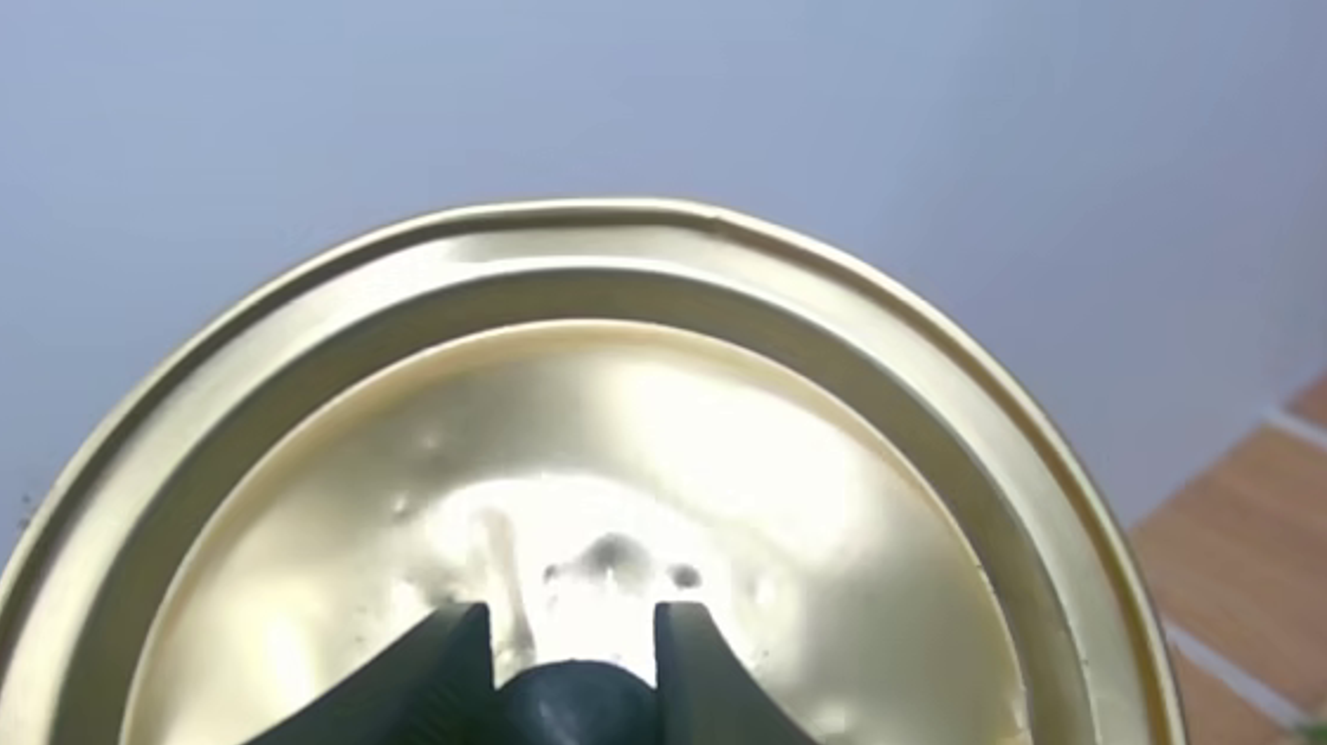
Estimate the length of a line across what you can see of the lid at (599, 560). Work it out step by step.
Real size ≈ 16.9 cm
Edge pixels: (45, 505), (1153, 615)
Size in pixels = √((1153 - 45)² + (615 - 505)²) = 1113 px
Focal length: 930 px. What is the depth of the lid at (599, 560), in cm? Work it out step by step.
Distance from the camera = focal length × real size / size in pixels = 930 × 16.9 / 1113 = 14.1 cm
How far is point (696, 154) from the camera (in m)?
0.33
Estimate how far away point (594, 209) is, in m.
0.15
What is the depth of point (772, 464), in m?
0.15
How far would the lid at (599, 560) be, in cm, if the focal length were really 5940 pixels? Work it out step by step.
Distance from the camera = focal length × real size / size in pixels = 5940 × 16.9 / 1113 = 90.2 cm
